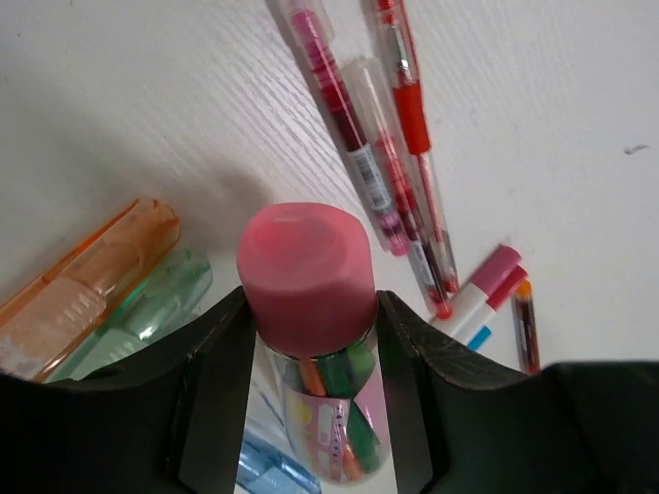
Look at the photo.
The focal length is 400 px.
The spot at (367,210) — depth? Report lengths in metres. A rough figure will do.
0.18 metres
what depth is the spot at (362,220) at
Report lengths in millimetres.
184 millimetres
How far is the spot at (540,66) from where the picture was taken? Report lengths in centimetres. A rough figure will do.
20 centimetres
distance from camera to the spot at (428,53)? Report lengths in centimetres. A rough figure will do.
17 centimetres
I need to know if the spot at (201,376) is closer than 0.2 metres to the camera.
yes
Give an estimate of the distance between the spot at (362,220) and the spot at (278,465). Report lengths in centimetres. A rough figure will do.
13 centimetres
